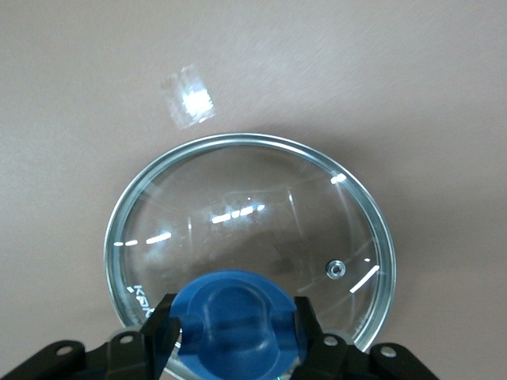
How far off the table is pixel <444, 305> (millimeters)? 0 mm
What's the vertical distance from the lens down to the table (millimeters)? 176 mm
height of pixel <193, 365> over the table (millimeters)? 62 mm
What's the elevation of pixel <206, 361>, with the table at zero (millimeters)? 60 mm
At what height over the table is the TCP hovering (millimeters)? 32 mm
